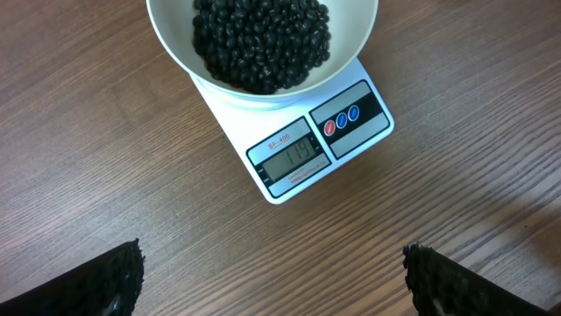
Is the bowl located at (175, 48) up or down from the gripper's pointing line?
up
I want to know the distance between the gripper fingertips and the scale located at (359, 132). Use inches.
8.5
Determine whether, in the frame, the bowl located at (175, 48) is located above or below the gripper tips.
above
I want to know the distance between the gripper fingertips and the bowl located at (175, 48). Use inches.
7.0
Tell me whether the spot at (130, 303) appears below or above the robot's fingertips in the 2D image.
below
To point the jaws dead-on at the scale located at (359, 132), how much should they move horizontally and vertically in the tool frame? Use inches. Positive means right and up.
[3.1, -1.2]
